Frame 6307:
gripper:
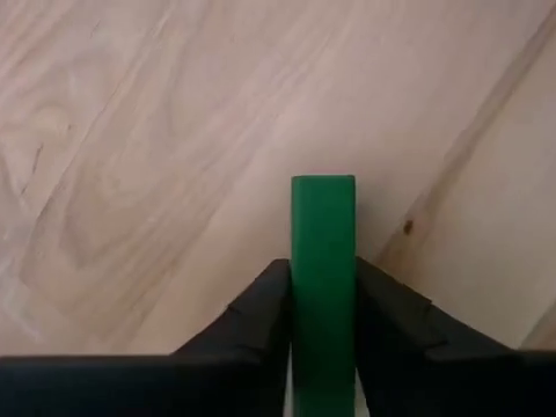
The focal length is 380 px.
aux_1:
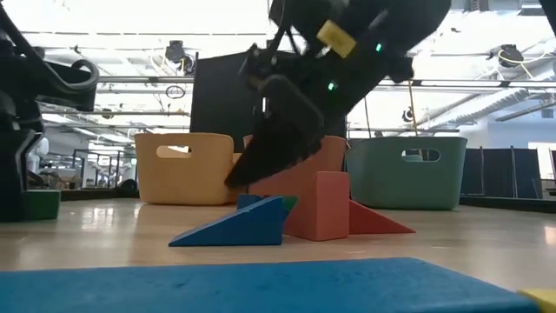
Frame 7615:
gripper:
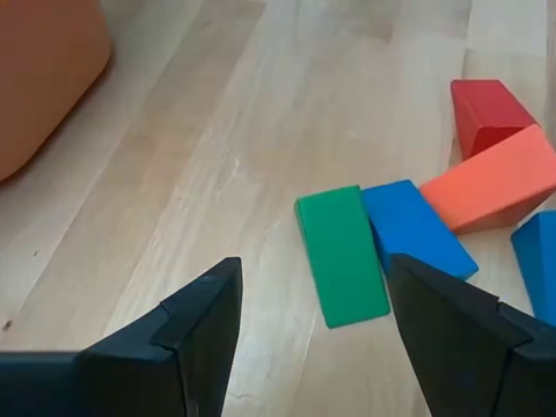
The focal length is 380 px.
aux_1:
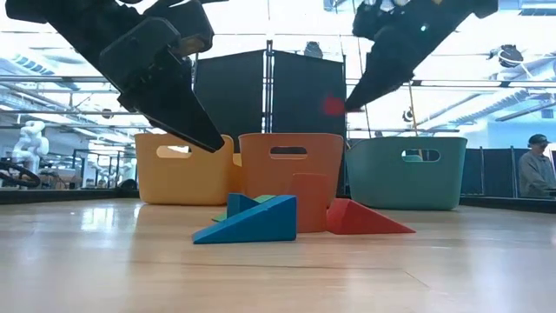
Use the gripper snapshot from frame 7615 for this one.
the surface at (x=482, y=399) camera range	6.4 centimetres
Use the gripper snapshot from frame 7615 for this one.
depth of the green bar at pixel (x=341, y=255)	17.1 centimetres
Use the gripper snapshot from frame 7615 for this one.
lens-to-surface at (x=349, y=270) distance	17.0 centimetres
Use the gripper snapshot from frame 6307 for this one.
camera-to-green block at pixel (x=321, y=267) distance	8.5 centimetres
